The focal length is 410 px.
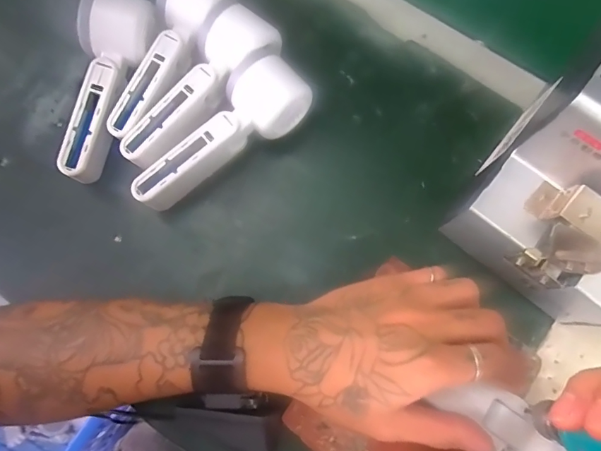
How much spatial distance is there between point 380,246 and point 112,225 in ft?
0.756

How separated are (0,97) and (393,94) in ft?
1.182

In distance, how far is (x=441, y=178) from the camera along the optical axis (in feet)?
1.182

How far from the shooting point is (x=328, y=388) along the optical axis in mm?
247

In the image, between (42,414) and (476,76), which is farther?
(476,76)

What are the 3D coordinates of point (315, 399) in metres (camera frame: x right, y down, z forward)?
(0.009, 0.107, 0.252)

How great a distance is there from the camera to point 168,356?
26.2 cm

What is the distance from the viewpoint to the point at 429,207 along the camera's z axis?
0.354 metres

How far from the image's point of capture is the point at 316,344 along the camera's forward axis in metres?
0.253

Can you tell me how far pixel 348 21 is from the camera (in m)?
0.392

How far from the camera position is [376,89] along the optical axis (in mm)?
383

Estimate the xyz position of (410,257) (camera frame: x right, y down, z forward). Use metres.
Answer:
(0.094, 0.027, 0.347)

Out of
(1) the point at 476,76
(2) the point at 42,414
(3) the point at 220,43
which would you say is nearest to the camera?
(2) the point at 42,414

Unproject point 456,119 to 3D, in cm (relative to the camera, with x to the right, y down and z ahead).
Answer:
(14.4, -9.7, 37.0)

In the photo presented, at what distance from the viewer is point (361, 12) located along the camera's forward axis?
394 millimetres

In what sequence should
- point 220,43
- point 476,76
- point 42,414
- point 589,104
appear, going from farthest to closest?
1. point 476,76
2. point 220,43
3. point 42,414
4. point 589,104

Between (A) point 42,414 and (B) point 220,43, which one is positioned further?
(B) point 220,43

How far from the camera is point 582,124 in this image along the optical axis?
8.96 inches

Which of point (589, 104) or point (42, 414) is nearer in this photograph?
point (589, 104)

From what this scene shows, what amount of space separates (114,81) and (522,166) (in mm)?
323

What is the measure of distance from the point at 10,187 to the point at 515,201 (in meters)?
0.403

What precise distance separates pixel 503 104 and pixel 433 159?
0.080 meters

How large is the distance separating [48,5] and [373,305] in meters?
0.743
